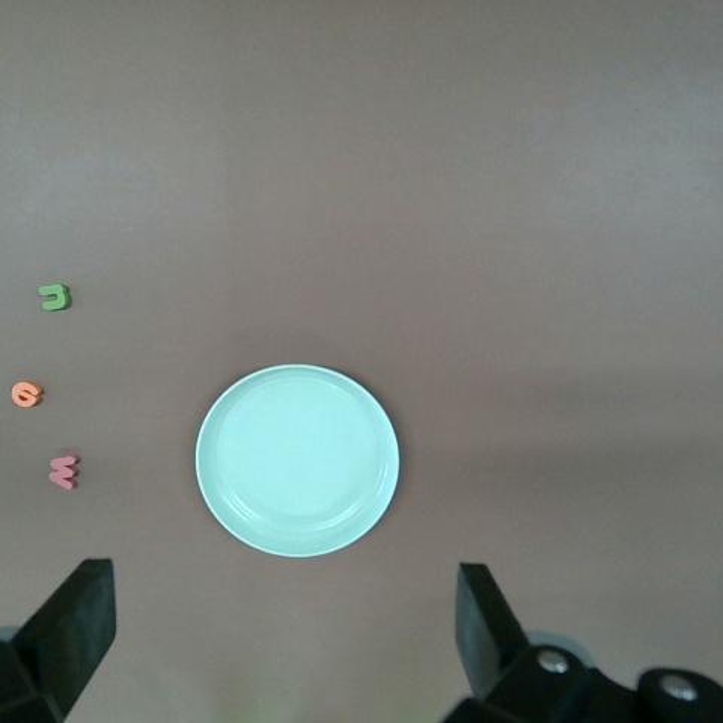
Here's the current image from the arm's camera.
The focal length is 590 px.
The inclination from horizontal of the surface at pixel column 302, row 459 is 0 deg.
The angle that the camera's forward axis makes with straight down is 11 deg.
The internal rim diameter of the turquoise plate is 19 centimetres.
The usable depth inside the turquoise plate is 2 centimetres.
